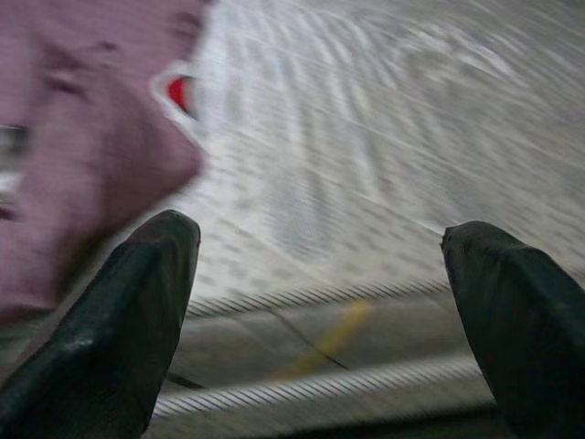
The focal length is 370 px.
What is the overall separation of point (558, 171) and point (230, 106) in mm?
370

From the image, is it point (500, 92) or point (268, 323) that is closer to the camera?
point (268, 323)

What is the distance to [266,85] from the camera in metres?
0.475

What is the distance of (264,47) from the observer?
1.821 feet

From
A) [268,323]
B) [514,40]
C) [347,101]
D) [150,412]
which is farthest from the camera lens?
[514,40]

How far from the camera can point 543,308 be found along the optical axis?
0.063 metres

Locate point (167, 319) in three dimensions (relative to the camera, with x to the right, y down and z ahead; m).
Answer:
(-0.027, 0.022, 0.079)

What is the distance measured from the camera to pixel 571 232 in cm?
33.9

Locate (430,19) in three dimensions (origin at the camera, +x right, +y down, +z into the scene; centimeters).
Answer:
(26.2, -37.7, 71.9)

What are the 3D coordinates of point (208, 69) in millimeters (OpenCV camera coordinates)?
(-111, -190, 487)

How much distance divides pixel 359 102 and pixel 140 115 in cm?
27.6

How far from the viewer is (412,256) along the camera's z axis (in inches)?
11.84

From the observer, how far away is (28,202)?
23.0cm

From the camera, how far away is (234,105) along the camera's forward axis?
0.433 m

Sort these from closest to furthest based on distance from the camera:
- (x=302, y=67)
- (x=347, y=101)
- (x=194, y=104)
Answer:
1. (x=194, y=104)
2. (x=347, y=101)
3. (x=302, y=67)

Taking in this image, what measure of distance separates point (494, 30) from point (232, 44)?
0.512 metres

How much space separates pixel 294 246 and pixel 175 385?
13.3 cm

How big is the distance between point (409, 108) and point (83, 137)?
37.1 cm

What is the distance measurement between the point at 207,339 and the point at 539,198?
34.0 cm

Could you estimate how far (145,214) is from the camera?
0.975ft

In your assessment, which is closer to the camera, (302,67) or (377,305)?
(377,305)

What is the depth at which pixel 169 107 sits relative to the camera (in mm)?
365

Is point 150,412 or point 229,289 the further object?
point 229,289
